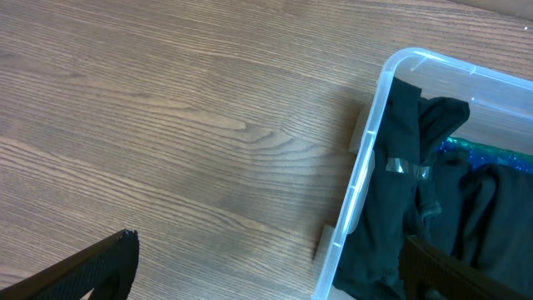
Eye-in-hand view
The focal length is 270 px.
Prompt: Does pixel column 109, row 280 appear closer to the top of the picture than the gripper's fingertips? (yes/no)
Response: No.

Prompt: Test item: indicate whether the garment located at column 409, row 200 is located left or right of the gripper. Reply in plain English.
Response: The lateral correction needed for the garment located at column 409, row 200 is to the right.

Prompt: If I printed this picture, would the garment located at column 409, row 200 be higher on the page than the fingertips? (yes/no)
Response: Yes.

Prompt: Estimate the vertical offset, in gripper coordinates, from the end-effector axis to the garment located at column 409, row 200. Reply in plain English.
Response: For the arm to point straight at the garment located at column 409, row 200, its up/down shift in the gripper's own frame is 8.2 cm down.

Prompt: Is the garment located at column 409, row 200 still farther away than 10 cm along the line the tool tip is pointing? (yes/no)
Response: yes

